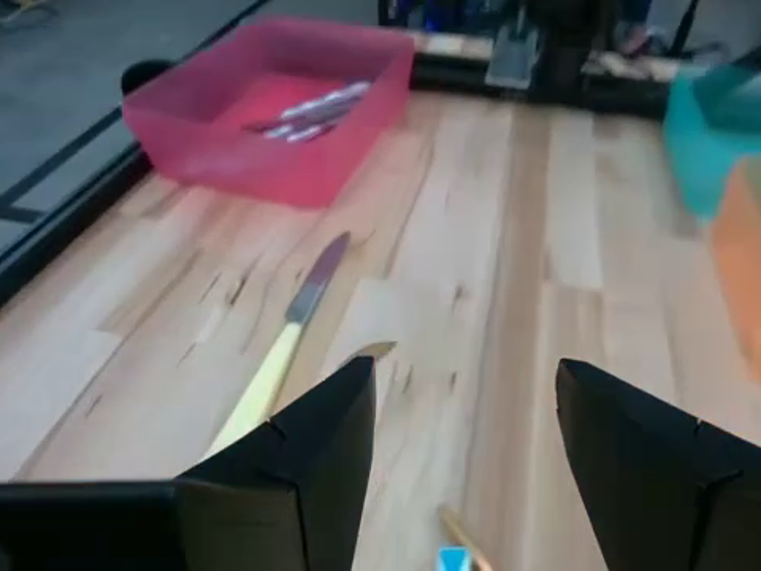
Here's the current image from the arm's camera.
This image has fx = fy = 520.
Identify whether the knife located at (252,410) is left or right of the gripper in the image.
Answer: Left
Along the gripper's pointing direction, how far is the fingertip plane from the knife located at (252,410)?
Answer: 159 mm
